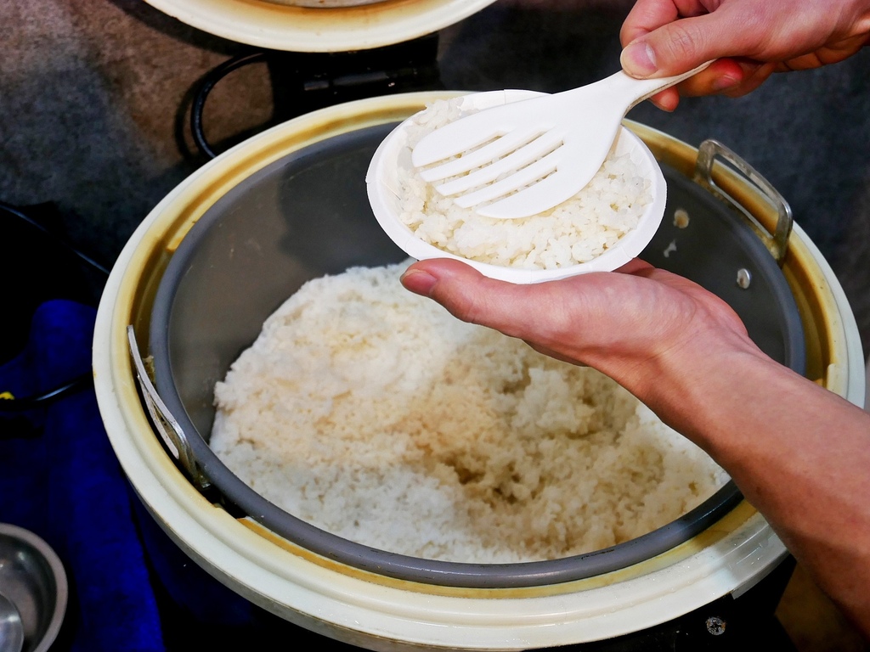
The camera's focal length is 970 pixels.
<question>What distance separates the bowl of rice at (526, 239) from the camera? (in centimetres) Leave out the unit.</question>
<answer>44.3</answer>
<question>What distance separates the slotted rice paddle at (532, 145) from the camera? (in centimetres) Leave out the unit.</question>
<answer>45.3</answer>
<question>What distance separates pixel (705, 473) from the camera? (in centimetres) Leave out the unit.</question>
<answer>49.3</answer>
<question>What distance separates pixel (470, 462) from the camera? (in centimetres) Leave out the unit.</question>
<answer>53.3</answer>
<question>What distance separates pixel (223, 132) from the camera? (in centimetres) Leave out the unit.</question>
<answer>66.1</answer>
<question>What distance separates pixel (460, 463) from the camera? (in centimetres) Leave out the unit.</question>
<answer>53.6</answer>
